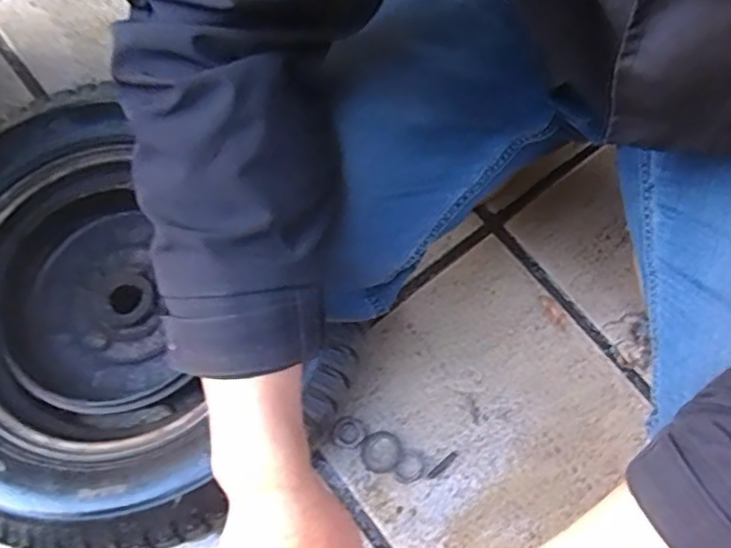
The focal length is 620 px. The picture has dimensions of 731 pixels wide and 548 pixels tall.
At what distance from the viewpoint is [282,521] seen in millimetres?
318

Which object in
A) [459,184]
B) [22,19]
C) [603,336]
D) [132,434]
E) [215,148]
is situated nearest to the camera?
[215,148]

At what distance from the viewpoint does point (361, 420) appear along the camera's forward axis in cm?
67.5

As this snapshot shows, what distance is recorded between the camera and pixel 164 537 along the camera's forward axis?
578 millimetres

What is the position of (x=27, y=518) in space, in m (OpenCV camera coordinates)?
(-0.301, 0.220, 0.578)

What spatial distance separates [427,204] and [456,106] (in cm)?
6.6

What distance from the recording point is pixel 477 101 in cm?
41.8

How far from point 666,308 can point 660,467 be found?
0.13 metres

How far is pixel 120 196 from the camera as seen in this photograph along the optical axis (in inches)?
28.30

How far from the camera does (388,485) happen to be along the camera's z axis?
2.124ft

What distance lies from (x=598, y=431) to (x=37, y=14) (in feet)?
2.93

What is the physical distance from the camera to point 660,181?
1.477ft

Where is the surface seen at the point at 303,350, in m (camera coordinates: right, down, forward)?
(-0.032, 0.041, 0.329)

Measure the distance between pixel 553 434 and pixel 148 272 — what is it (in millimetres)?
477

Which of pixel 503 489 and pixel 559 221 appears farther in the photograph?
pixel 559 221

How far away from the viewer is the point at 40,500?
58.1 cm

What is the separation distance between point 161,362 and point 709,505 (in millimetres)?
541

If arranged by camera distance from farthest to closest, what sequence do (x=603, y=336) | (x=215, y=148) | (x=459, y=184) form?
(x=603, y=336), (x=459, y=184), (x=215, y=148)

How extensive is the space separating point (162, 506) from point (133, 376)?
6.05 inches

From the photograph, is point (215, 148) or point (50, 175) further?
point (50, 175)

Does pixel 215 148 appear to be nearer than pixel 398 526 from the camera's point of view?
Yes

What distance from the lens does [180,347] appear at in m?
0.33

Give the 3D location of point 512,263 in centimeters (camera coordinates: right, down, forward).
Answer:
(17.5, -1.2, 72.3)
